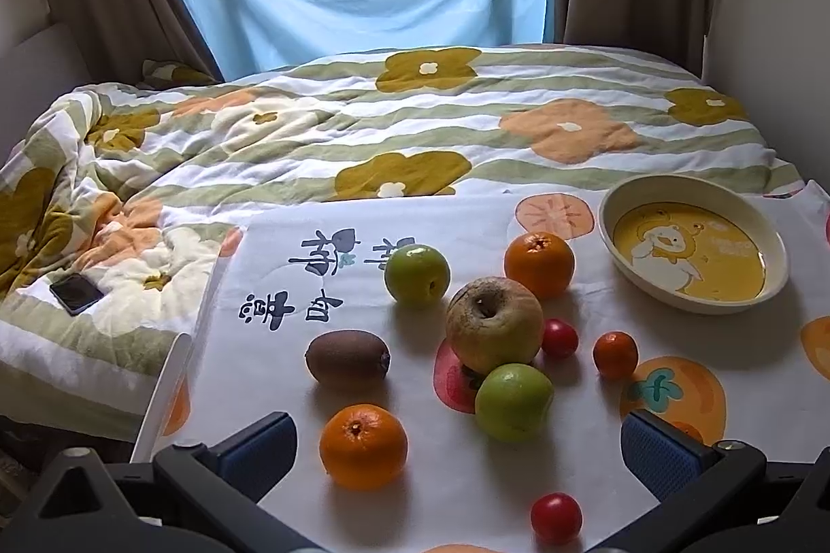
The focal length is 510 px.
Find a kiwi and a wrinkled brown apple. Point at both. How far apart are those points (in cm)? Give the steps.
Kiwi: pixel (343, 358), depth ~ 36.7 cm
Wrinkled brown apple: pixel (494, 318), depth ~ 35.6 cm
Gap across the image ~ 11.4 cm
Depth gap = 36.7 - 35.6 = 1.1 cm
Distance = sqrt(gap across the image**2 + depth gap**2) = sqrt(11.4**2 + 1.1**2) = 11.5 cm
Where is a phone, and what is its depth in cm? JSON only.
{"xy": [75, 291], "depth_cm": 75.9}
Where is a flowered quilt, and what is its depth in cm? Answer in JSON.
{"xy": [128, 186], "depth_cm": 97.1}
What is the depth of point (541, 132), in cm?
100.6
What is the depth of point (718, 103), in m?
1.07
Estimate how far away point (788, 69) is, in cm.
101.2
